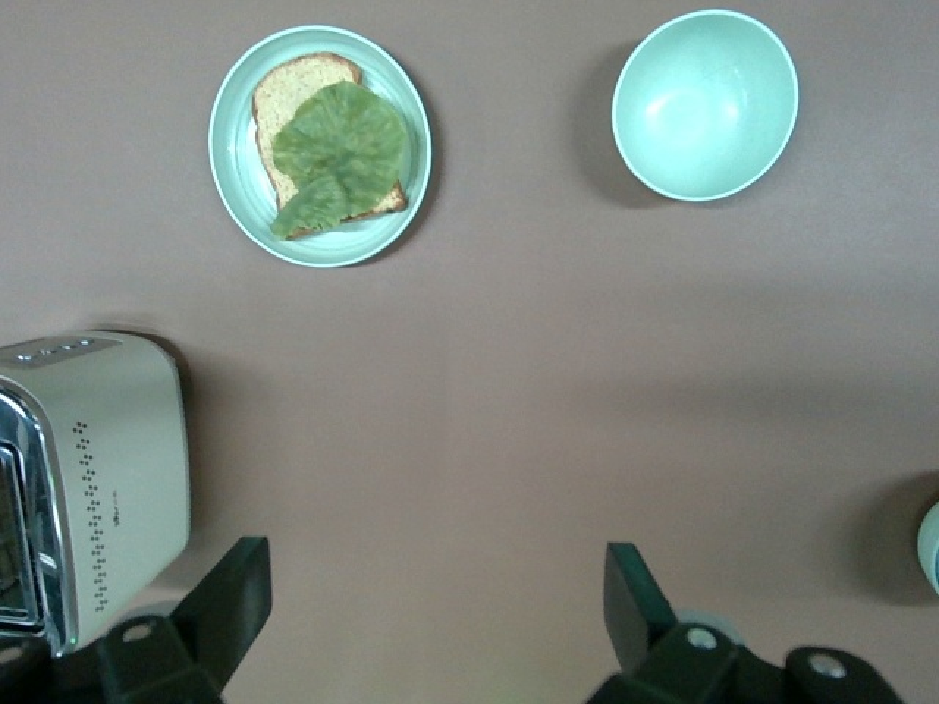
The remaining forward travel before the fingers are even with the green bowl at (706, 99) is three hundred eighteen millimetres.
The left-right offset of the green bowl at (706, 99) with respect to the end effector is one hundred ninety-nine millimetres to the right.
